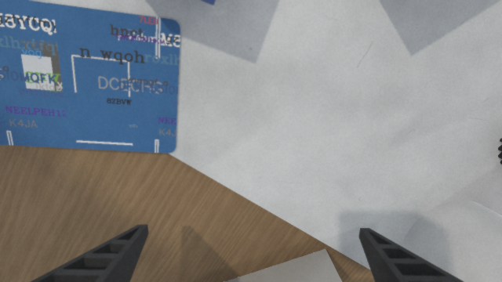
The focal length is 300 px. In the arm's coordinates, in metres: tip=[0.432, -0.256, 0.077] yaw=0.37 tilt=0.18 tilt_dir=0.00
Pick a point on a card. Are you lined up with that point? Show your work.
Card: at (87, 78)
Spot straight below the gripper: (244, 190)
Error right in the picture ≈ -0.059 m
Error up in the picture ≈ 0.055 m
Picture right, in the arm's axes = (cos(yaw), sin(yaw)) = (cos(0.37), sin(0.37)) = (0.932, 0.362)
Picture up, in the arm's axes = (-sin(yaw), cos(yaw)) = (-0.362, 0.932)
Move = error right × picture right + error up × picture up = -0.059 × (0.932, 0.362) + 0.055 × (-0.362, 0.932) = (-0.075, 0.030) m
New position = tip + move = (0.432, -0.256) + (-0.075, 0.030) = (0.357, -0.226) m
Length of the move = √((-0.075)² + 0.030²) = 0.081 m
Lined up (within 0.02 m)? 0.081 ≥ 0.02, so no
